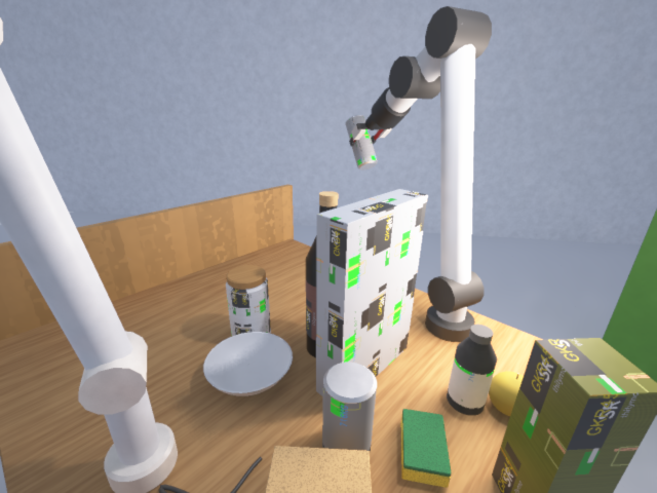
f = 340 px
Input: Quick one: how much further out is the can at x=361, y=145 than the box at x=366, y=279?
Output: That's about 39.0 centimeters.
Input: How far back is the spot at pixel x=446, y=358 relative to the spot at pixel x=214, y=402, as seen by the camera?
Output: Roughly 9.8 centimeters farther from the camera.
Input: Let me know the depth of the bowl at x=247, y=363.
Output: Approximately 60.1 centimeters.
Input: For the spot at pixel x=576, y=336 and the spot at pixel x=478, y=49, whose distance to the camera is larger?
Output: It would be the spot at pixel x=576, y=336.
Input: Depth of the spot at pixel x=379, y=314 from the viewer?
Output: Depth: 52.4 centimeters.
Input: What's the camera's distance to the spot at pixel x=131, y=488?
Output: Somewhere near 39.2 centimeters.
